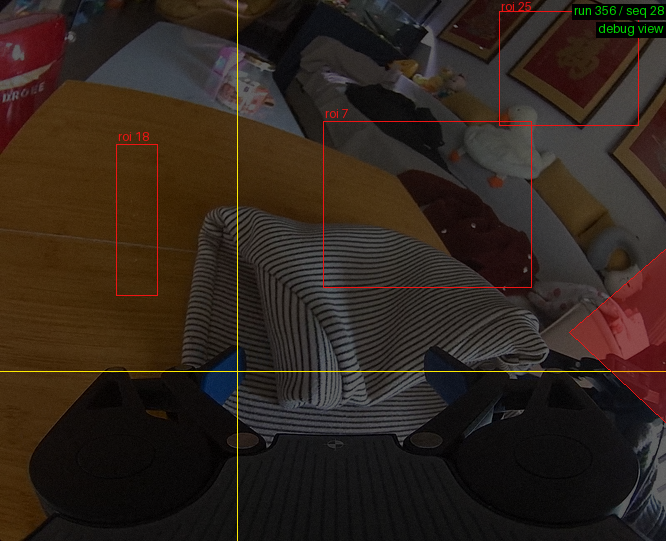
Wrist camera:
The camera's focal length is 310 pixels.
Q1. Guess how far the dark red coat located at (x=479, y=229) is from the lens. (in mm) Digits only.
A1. 884

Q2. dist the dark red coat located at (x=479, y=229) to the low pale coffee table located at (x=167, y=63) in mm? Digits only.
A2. 1085

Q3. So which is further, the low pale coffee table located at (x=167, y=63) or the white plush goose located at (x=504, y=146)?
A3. white plush goose

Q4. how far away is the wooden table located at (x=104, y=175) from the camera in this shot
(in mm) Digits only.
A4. 191

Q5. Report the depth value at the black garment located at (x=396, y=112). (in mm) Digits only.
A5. 1342

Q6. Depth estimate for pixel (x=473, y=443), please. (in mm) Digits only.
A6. 53

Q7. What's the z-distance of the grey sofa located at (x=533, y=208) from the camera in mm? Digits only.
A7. 1275

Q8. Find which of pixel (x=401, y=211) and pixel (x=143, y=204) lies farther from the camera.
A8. pixel (x=401, y=211)

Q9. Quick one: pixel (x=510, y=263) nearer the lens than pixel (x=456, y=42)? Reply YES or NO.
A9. YES

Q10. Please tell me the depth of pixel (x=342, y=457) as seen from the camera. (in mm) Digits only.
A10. 54

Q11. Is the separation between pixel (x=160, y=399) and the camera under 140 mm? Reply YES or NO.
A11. YES

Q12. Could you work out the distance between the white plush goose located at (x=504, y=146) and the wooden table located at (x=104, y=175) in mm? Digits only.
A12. 1717

